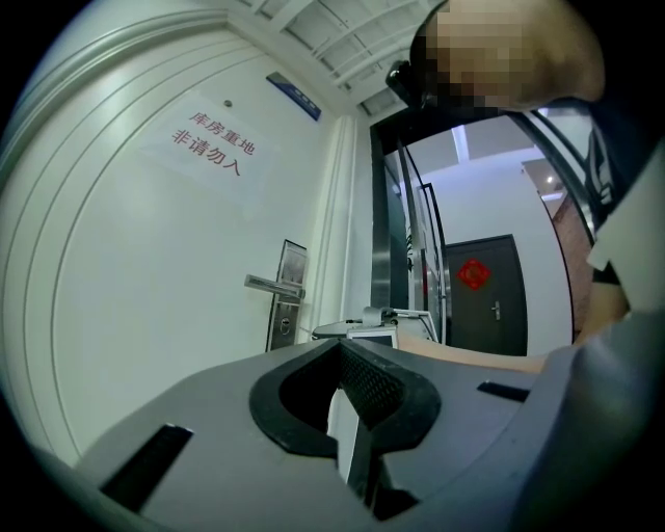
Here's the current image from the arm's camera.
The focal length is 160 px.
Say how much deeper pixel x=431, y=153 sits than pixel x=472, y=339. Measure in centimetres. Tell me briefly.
Roughly 87.1cm.
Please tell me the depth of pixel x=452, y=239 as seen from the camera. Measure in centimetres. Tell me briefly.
Pixel x=452, y=239 sits about 290.2cm away.
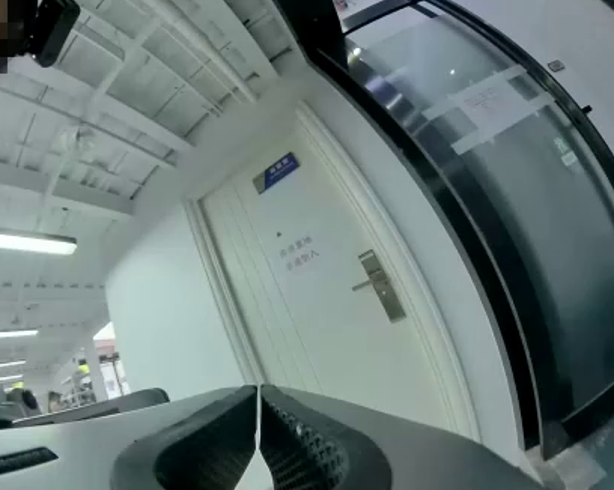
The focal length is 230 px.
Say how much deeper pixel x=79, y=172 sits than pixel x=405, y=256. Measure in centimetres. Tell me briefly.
Roughly 24.1cm.
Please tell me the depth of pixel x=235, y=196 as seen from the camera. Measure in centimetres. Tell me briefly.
Pixel x=235, y=196 sits about 137.4cm away.
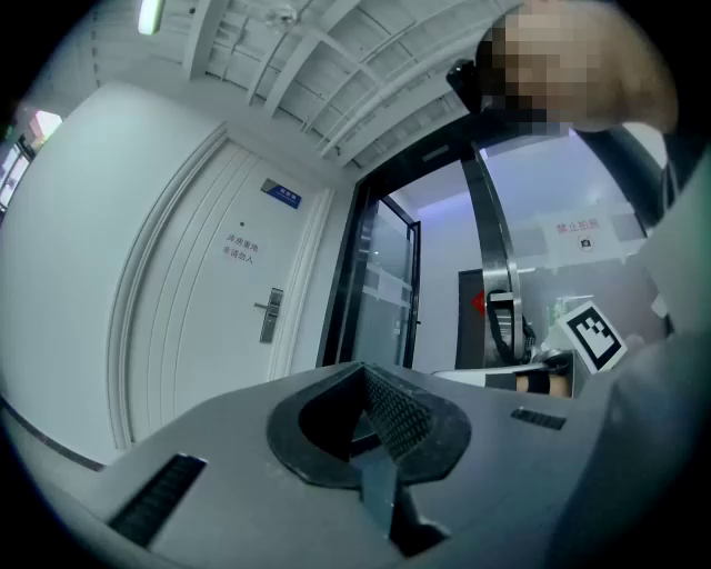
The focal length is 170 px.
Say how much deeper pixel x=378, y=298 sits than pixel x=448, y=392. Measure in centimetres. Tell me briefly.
Roughly 123.1cm.
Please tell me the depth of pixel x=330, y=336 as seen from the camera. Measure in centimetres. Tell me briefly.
Pixel x=330, y=336 sits about 106.2cm away.
